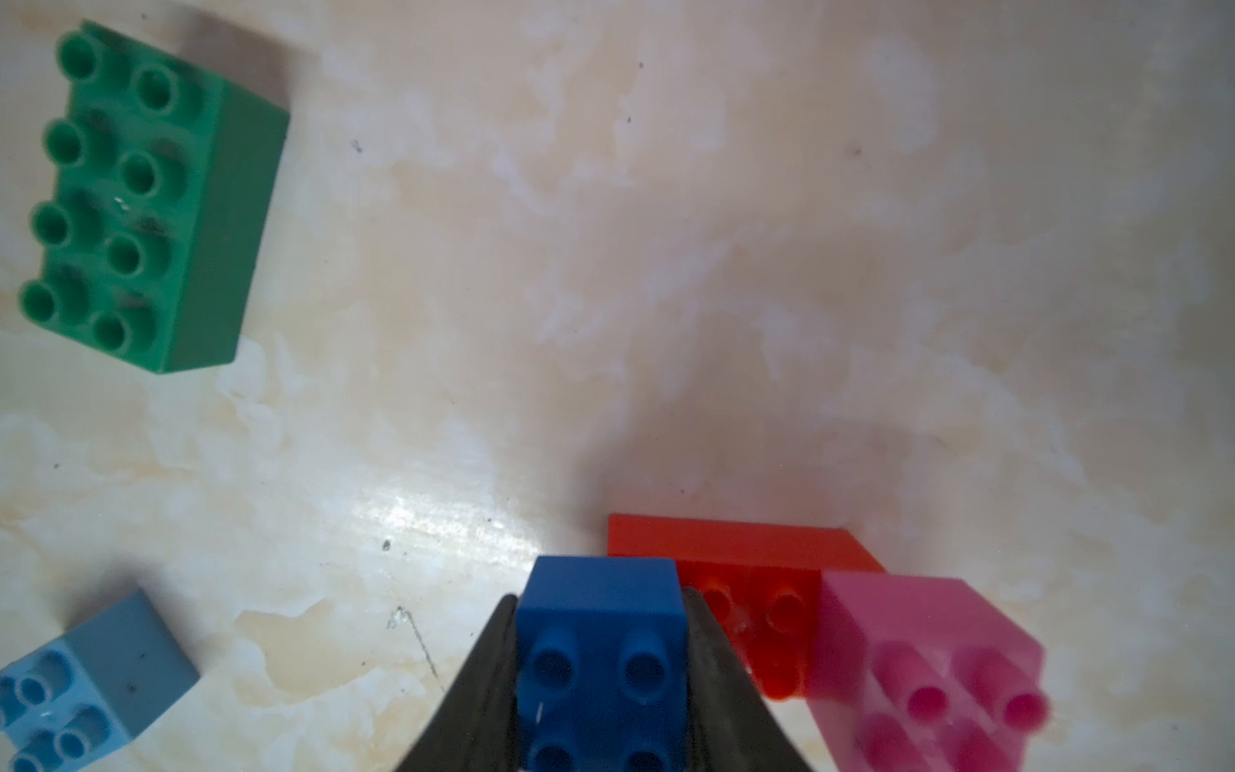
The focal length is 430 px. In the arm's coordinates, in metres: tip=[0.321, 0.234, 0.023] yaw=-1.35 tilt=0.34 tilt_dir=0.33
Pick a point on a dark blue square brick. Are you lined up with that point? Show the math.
Dark blue square brick: at (602, 615)
Where the gripper would land: (606, 621)
Offset right in the image ≈ 0.000 m
Offset up in the image ≈ 0.015 m
Image right, in the arm's axes = (cos(yaw), sin(yaw)) = (cos(-1.35), sin(-1.35)) = (0.219, -0.976)
Image up, in the arm's axes = (-sin(yaw), cos(yaw)) = (0.976, 0.219)
Move = offset right * image right + offset up * image up = 0.000 * (0.219, -0.976) + 0.015 * (0.976, 0.219) = (0.015, 0.003) m
New position = tip + move = (0.321, 0.234) + (0.015, 0.003) = (0.336, 0.237) m
Distance to move = sqrt(0.015^2 + 0.003^2) = 0.015 m
Lined up (within 0.02 m)? 0.015 < 0.02, so yes
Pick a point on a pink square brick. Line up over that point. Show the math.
Pink square brick: at (923, 695)
Where the gripper would land: (606, 621)
Offset right in the image ≈ 0.054 m
Offset up in the image ≈ 0.004 m
Image right, in the arm's axes = (cos(yaw), sin(yaw)) = (cos(-1.35), sin(-1.35)) = (0.219, -0.976)
Image up, in the arm's axes = (-sin(yaw), cos(yaw)) = (0.976, 0.219)
Move = offset right * image right + offset up * image up = 0.054 * (0.219, -0.976) + 0.004 * (0.976, 0.219) = (0.016, -0.052) m
New position = tip + move = (0.321, 0.234) + (0.016, -0.052) = (0.337, 0.182) m
Distance to move = sqrt(0.016^2 + (-0.052)^2) = 0.054 m
Lined up to begin with (within 0.02 m)? 0.054 >= 0.02, so no
